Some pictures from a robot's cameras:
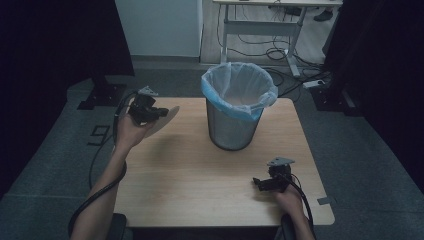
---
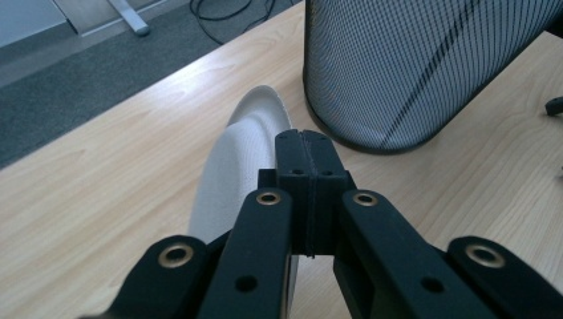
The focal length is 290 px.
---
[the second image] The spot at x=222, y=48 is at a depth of 0.444 m.
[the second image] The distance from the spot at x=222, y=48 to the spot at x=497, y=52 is 0.355 m.
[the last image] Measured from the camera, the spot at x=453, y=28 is 0.191 m away.
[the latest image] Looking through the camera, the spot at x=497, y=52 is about 0.211 m away.
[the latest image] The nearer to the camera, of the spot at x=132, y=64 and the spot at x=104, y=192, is the spot at x=104, y=192.
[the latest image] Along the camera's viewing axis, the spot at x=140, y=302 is 0.049 m out.
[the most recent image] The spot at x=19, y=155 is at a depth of 1.094 m.
